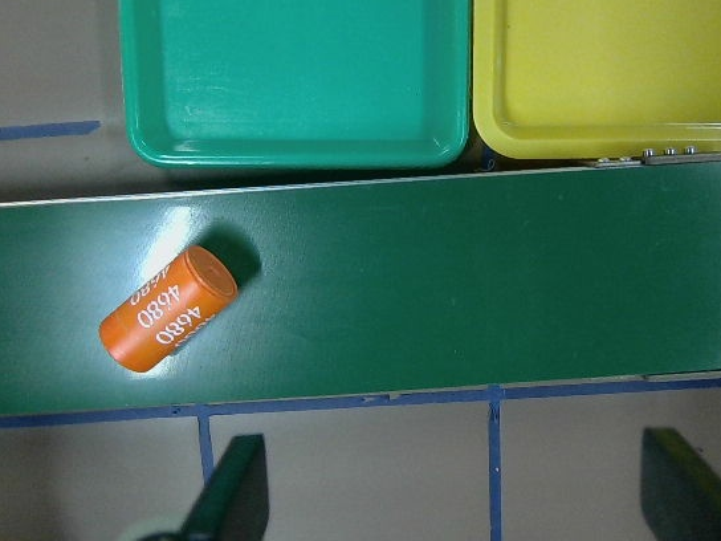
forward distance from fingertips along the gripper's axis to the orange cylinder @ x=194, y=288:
24.1 centimeters
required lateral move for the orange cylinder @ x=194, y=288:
Left
